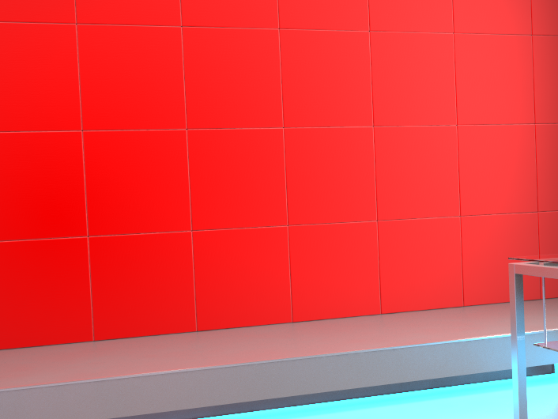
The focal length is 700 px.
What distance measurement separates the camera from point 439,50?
3.87 metres

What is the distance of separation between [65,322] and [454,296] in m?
2.07

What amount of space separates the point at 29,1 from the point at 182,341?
1.72m

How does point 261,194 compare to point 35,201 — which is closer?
point 35,201

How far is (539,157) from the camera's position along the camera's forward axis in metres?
4.06

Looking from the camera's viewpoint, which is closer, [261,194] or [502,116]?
[261,194]

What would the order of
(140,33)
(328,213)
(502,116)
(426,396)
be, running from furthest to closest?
(502,116) > (328,213) > (140,33) > (426,396)

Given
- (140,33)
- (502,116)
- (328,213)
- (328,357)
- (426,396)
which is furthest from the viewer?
(502,116)

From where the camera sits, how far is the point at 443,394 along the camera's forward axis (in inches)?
121

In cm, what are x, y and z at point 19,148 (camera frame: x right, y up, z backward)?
(-120, 28, -320)

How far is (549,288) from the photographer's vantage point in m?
4.07

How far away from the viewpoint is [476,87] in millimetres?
3938

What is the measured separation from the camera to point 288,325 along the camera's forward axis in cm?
352

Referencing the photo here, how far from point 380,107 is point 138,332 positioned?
1.71 metres

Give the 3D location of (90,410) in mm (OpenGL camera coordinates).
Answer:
(-687, -734, -2509)

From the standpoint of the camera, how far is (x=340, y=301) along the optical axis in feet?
12.1

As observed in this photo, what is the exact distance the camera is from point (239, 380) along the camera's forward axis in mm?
2681

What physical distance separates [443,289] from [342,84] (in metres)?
1.24

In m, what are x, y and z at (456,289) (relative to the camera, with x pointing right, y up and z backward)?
(0.98, -0.44, -3.89)

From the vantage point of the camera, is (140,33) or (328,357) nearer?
(328,357)

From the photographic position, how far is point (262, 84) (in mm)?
3558

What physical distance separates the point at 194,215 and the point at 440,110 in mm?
1478

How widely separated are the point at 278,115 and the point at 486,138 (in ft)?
3.98
